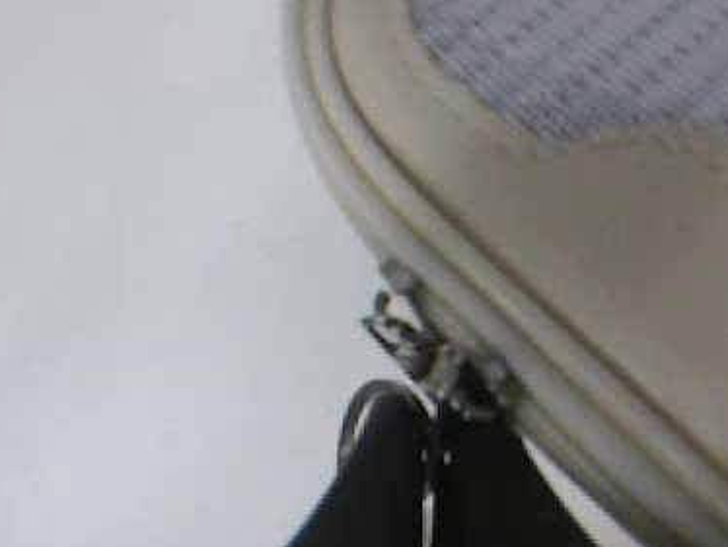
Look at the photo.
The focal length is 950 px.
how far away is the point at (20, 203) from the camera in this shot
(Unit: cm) About 29.8 cm from the camera.
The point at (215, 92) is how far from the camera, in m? Close to 0.282 m.
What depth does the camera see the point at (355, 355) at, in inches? Roughly 9.4 in from the viewpoint.
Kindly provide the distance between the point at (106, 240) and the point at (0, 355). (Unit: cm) About 4.4 cm.
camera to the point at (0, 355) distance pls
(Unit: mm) The camera is 282 mm from the point at (0, 355).
